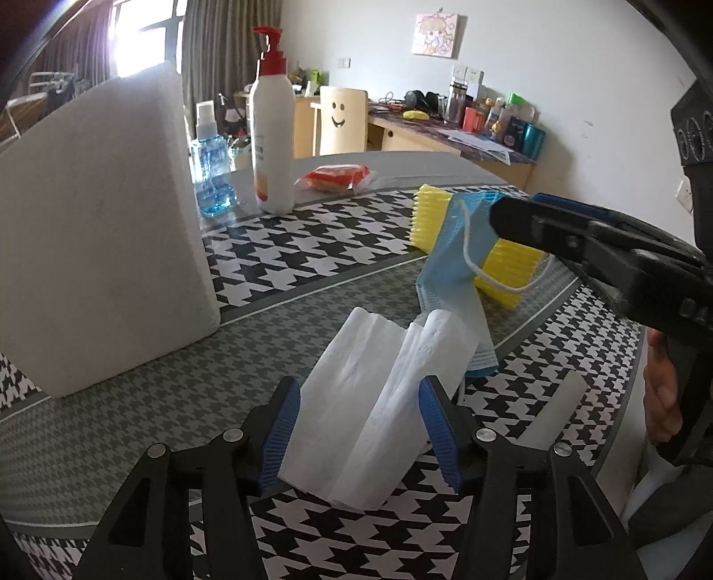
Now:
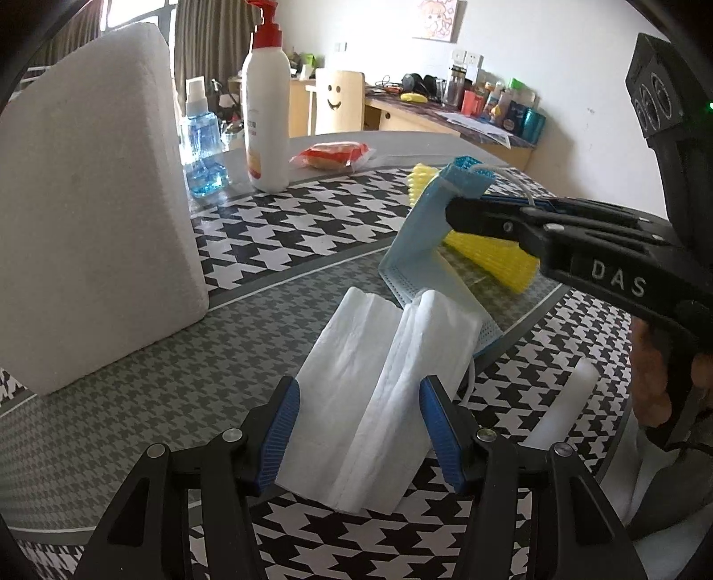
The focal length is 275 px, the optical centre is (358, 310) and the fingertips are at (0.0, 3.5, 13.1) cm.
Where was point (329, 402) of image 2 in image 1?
[332, 405]
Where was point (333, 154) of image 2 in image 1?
[335, 177]
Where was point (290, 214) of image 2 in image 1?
[295, 236]
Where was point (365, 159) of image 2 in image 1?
[366, 182]
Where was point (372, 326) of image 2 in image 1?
[374, 342]
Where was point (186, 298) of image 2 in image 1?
[200, 313]
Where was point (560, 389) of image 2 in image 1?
[548, 400]
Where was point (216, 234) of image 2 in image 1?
[226, 254]
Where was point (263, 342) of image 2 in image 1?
[270, 356]
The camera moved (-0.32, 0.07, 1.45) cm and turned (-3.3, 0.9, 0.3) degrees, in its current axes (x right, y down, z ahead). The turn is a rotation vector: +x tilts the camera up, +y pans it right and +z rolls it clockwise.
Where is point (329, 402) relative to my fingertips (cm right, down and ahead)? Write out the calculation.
Same point in image 1: (332, 405)
Lens distortion: too large to triangulate
Depth ≈ 11.4 cm
Right of the camera ≈ -1.2 cm
Down from the camera ≈ 4.0 cm
Offset = (right, down, depth) - fingertips = (-1.2, 4.0, 11.4) - (0.0, 3.5, 13.1) = (-1.2, 0.5, -1.7) cm
Between the fingers? yes
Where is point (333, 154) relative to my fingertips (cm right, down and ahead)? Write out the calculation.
Same point in image 1: (335, 177)
Lens distortion: too large to triangulate
Depth ≈ 24.7 cm
Right of the camera ≈ -2.6 cm
Down from the camera ≈ -15.9 cm
Offset = (right, down, depth) - fingertips = (-2.6, -15.9, 24.7) - (0.0, 3.5, 13.1) = (-2.6, -19.4, 11.6) cm
Between the fingers? no
